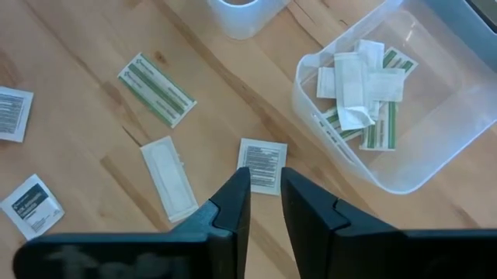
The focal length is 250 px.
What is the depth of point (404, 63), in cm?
26.9
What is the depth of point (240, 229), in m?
0.065
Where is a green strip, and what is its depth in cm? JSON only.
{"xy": [155, 88], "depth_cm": 28.1}
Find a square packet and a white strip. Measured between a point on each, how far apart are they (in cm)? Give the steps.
Square packet: at (262, 164), depth ≈ 27.5 cm
White strip: at (168, 178), depth ≈ 27.5 cm
Offset in the image plane ≈ 10.4 cm
Depth offset = 27.5 - 27.5 = 0.0 cm
Straight-line distance = √(offset in the image plane² + depth offset²) = √(10.4² + 0.0²) = 10.4 cm
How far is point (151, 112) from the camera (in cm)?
28.1
